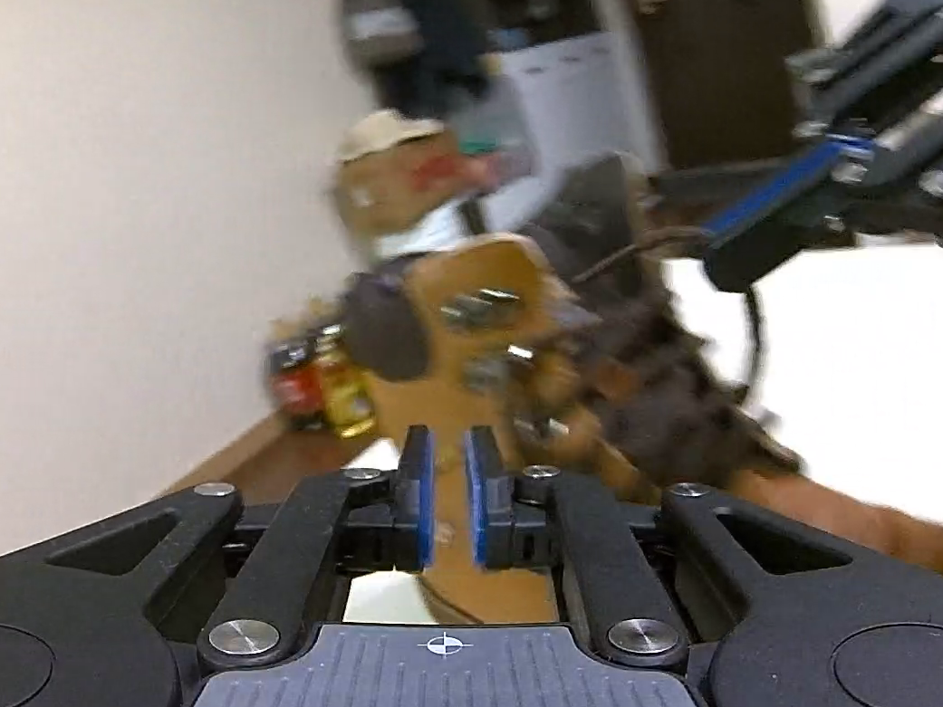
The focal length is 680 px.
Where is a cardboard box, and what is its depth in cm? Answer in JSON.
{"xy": [393, 187], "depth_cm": 219.3}
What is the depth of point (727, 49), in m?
3.313
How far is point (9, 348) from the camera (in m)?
1.436
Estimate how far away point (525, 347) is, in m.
0.196
